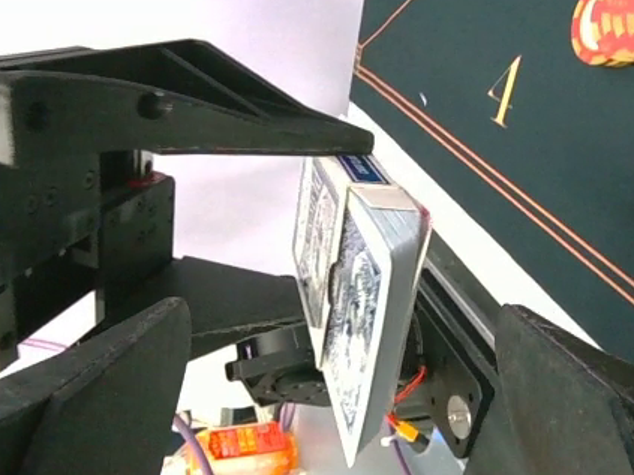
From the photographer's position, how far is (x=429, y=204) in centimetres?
46.2

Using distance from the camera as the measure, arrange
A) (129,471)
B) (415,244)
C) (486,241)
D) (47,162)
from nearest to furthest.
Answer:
1. (129,471)
2. (415,244)
3. (47,162)
4. (486,241)

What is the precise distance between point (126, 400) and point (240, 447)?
786 mm

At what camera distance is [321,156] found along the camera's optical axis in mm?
203

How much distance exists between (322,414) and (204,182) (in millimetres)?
324

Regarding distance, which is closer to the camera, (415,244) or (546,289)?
(415,244)

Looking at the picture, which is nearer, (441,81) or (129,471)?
(129,471)

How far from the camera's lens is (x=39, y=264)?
19.2 centimetres

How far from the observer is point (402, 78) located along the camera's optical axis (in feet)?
1.64

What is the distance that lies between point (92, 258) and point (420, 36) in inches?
13.67

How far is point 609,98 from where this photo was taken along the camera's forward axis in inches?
10.89

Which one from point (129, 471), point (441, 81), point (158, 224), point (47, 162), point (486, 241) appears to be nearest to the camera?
point (129, 471)

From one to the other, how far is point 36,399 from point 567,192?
0.936ft

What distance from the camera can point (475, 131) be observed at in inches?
15.43

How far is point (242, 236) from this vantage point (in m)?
0.74

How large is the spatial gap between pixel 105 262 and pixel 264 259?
0.55m

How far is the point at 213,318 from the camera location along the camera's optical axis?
21.8 cm

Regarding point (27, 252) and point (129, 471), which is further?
point (27, 252)

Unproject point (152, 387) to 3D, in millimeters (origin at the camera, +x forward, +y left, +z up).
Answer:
(122, 33, -31)

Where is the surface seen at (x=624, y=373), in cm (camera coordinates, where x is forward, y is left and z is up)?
(9.3, -5.0, -2.2)

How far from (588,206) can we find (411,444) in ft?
0.92

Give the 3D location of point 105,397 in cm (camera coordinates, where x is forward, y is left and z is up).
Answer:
(10.0, 3.5, -2.7)

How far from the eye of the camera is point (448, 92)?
42.6 cm
